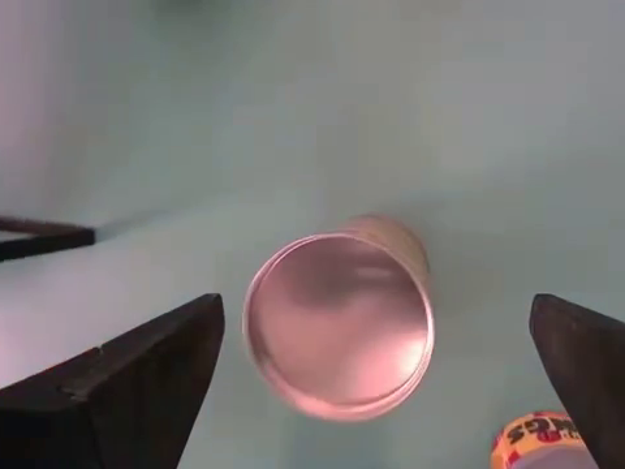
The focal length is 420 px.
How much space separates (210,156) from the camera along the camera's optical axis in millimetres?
256

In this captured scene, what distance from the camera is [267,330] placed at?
0.522 ft

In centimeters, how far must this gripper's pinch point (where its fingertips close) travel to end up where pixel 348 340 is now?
5.5

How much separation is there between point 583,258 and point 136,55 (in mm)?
281

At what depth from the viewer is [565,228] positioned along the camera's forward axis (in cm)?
21.3

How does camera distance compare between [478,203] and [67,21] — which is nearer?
[478,203]

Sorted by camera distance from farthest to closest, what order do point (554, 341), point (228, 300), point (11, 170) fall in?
point (11, 170) → point (228, 300) → point (554, 341)

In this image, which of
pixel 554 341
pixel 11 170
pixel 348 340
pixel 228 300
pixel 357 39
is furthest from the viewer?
pixel 11 170

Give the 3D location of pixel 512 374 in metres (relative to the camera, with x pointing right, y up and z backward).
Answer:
(0.112, -0.078, -0.227)

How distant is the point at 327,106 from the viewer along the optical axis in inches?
9.31

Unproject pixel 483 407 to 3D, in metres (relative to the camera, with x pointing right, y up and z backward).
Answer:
(0.098, -0.099, -0.233)

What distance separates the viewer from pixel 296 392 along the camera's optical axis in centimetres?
15.4

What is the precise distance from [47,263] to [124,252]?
58 millimetres

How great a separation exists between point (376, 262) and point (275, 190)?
0.342ft

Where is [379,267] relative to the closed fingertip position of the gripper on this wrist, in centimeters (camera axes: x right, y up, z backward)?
(0.9, 0.7, -5.5)

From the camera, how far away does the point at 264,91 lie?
24.4 centimetres

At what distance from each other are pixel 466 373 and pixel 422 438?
0.049m

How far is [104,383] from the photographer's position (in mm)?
64

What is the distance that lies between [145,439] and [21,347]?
0.289 m

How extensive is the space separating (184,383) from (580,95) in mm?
224

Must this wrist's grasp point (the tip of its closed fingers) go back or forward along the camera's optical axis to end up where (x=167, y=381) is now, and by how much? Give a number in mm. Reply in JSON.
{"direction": "back", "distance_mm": 28}

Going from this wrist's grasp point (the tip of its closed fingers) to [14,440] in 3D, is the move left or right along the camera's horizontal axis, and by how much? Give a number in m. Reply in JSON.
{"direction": "left", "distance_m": 0.051}

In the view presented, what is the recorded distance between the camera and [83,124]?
27.4 centimetres

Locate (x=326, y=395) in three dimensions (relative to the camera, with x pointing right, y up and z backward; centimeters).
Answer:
(0.5, -5.9, -15.3)

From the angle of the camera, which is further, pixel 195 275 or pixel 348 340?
pixel 195 275

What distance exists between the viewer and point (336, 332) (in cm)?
16.1
